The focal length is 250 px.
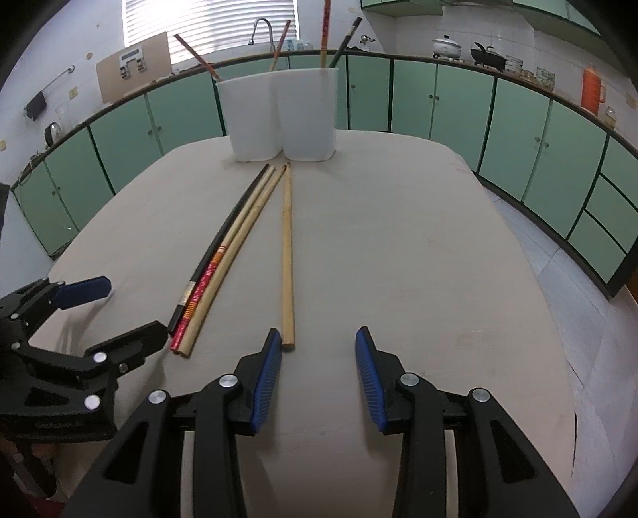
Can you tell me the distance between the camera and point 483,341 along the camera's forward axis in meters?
0.114

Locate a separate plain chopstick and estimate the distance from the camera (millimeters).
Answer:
(286, 246), 174 millimeters

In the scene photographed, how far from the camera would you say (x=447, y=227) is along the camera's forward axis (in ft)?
0.605

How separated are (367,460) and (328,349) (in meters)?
0.060

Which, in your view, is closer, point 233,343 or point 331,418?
point 331,418

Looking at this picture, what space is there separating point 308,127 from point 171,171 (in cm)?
24.3

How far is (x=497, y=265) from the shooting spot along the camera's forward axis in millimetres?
153

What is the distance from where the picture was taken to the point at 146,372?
111mm

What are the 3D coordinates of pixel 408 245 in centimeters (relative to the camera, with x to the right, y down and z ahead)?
(6.6, -1.9, 17.1)

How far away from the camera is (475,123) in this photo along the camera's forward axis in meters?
1.090

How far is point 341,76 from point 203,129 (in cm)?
104.1

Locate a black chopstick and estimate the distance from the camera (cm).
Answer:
[223, 235], 19.1 cm

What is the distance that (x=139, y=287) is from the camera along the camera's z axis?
158 millimetres

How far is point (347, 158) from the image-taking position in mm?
287

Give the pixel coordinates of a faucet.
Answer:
(272,44)

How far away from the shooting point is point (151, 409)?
0.177 feet

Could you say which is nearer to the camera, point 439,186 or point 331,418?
point 331,418

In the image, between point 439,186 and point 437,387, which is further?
point 439,186

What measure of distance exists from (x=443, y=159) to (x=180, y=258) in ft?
1.130

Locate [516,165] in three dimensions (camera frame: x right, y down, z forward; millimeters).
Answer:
(1140, -614, 966)
